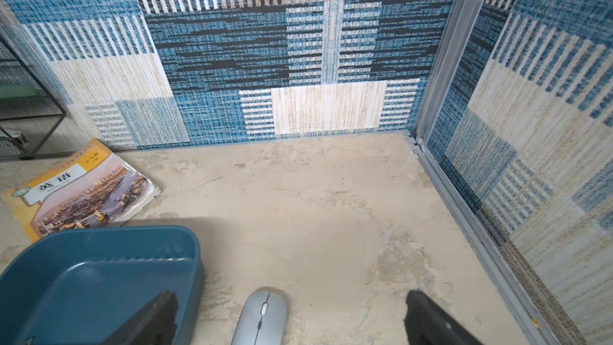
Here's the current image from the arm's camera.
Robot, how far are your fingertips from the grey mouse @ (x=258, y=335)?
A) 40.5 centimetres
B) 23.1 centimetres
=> B
